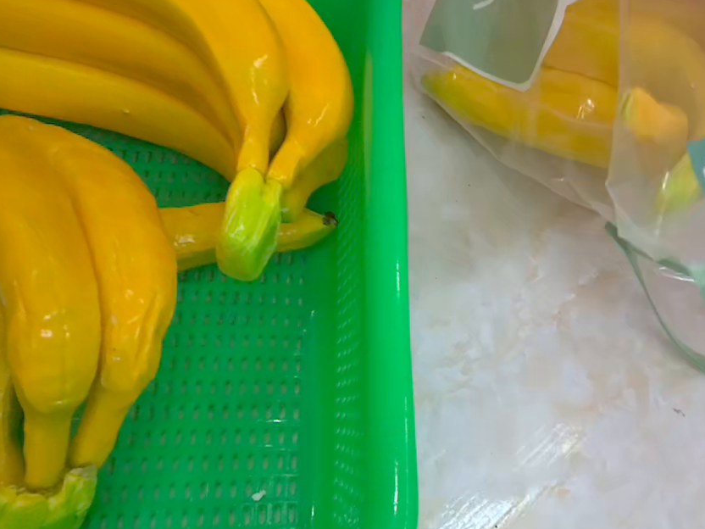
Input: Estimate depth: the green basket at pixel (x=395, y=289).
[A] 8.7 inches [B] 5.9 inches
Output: A
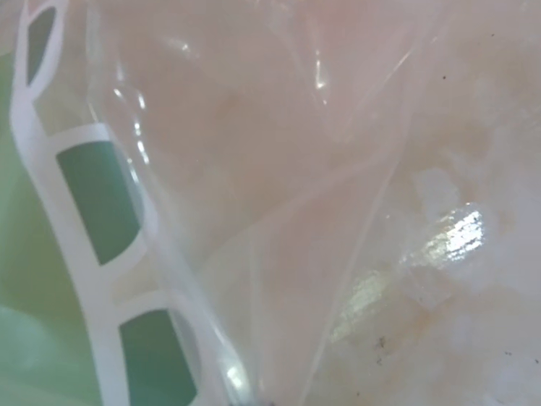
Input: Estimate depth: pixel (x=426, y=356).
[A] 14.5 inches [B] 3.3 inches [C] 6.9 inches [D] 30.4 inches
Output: C
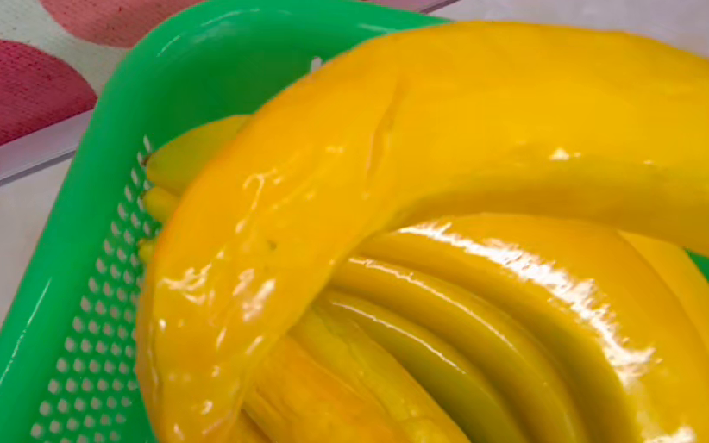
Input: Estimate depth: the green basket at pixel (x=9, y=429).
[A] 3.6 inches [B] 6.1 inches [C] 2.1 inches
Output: B
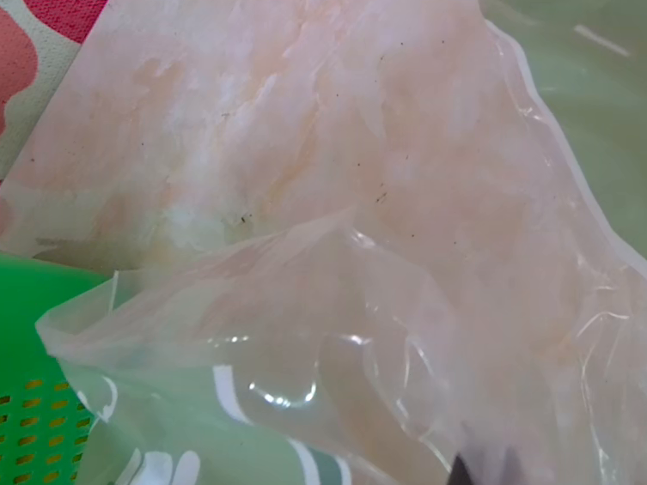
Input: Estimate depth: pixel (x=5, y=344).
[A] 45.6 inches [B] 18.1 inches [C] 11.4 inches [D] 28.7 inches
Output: C
